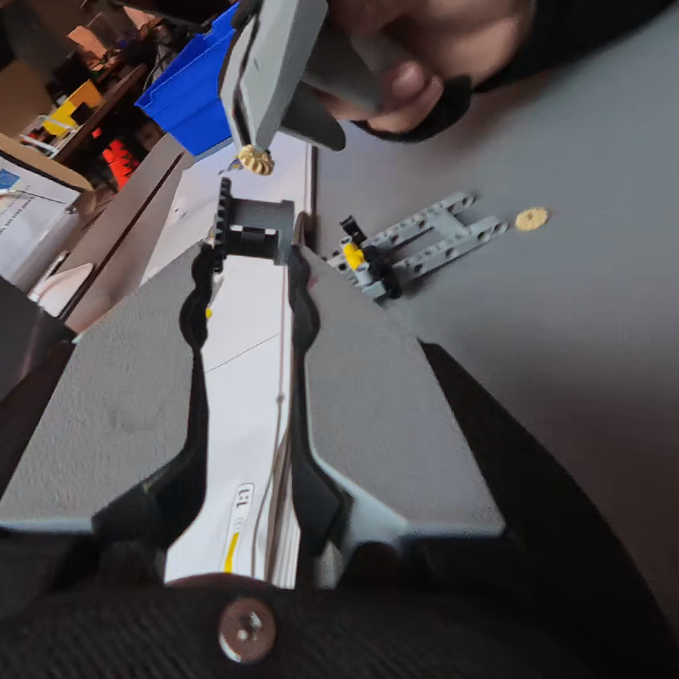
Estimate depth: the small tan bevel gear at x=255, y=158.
15.2 cm.
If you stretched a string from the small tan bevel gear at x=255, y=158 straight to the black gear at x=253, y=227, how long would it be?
3.5 cm.
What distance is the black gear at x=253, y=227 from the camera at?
13.2 cm.
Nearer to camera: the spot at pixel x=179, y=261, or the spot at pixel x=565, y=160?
The spot at pixel x=179, y=261.
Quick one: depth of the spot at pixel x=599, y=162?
23.9 cm.
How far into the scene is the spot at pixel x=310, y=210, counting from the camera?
34.6 cm.
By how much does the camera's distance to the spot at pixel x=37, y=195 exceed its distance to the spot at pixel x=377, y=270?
26.6 cm.
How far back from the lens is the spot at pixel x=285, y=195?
38.4 cm.
